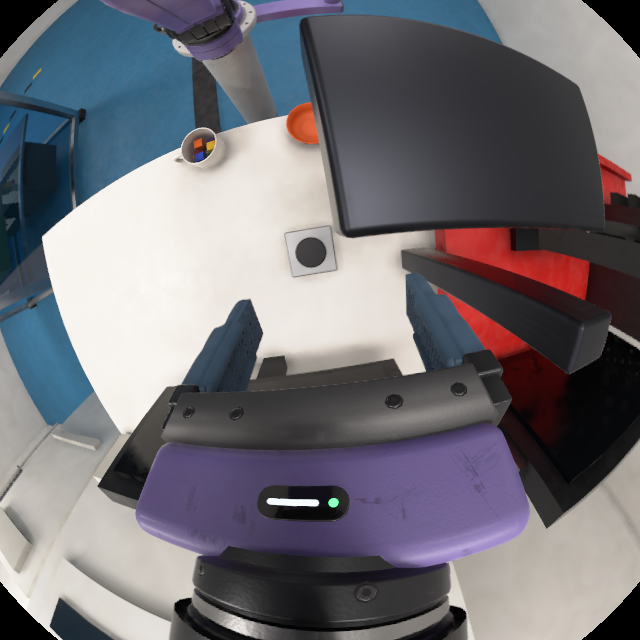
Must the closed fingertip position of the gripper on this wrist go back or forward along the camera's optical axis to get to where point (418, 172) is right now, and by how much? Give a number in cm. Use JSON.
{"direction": "back", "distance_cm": 4.9}

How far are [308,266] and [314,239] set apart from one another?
0.062 meters

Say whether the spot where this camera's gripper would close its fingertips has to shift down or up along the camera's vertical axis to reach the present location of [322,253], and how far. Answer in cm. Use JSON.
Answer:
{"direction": "up", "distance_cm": 13.8}

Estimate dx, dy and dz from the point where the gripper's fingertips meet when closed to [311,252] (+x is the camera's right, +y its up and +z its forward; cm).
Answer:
(-2.5, 14.1, 38.5)

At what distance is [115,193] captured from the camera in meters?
0.482

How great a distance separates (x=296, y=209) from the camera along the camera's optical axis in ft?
1.757

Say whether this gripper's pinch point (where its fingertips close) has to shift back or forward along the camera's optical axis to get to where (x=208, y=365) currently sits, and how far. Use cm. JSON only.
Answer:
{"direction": "back", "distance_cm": 5.1}

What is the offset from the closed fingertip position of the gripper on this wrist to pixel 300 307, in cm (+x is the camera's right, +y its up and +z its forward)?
(-5.5, 2.2, 46.9)

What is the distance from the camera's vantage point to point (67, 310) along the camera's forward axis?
60.1 centimetres

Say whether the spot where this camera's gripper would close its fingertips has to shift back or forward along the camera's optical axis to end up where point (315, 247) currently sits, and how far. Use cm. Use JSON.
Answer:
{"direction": "forward", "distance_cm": 38.1}

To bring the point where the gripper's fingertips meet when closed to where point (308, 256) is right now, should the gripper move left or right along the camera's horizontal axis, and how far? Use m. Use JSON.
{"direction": "left", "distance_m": 0.031}

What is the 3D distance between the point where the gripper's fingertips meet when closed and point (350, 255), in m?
0.453

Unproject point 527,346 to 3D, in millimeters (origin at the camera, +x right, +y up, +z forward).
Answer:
(607, -78, 550)

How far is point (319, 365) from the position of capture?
2.245 feet

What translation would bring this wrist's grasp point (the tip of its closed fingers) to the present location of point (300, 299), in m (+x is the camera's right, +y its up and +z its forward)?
(-0.054, 0.042, 0.462)

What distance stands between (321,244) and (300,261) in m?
0.060

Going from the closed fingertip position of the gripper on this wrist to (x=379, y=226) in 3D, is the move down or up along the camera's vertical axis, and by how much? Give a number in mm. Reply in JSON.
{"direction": "up", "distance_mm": 37}

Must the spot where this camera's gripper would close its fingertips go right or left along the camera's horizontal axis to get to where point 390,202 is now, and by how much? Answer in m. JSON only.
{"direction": "right", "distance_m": 0.029}

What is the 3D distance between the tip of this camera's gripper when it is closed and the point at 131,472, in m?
0.451

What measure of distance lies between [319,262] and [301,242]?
0.060m
